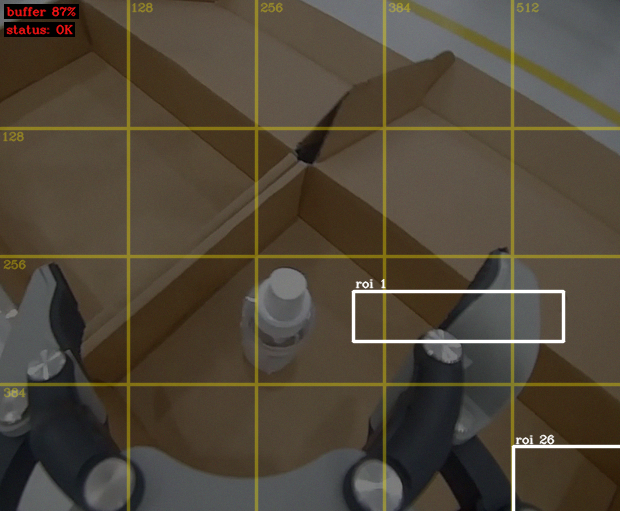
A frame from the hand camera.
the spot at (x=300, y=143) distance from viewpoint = 26.9 cm
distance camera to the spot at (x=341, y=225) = 28.9 cm
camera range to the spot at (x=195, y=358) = 25.9 cm
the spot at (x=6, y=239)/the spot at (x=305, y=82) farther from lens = The spot at (x=305, y=82)
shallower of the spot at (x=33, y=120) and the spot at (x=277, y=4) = The spot at (x=33, y=120)
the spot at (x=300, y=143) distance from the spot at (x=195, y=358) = 18.0 cm
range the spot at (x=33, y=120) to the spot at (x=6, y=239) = 14.0 cm
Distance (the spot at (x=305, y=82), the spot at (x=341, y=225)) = 18.5 cm
